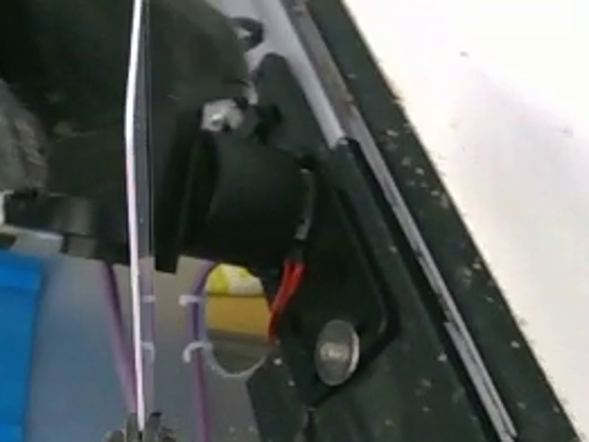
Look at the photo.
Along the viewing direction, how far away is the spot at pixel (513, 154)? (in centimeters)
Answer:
35 centimetres
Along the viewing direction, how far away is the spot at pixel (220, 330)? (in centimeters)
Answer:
50 centimetres
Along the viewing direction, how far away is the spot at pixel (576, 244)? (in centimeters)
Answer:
32 centimetres
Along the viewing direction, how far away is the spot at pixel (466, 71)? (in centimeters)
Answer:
38 centimetres
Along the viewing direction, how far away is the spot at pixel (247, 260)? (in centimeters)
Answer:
44 centimetres
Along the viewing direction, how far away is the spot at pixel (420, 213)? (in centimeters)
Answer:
39 centimetres
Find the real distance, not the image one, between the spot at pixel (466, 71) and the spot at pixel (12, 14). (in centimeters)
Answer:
23 centimetres
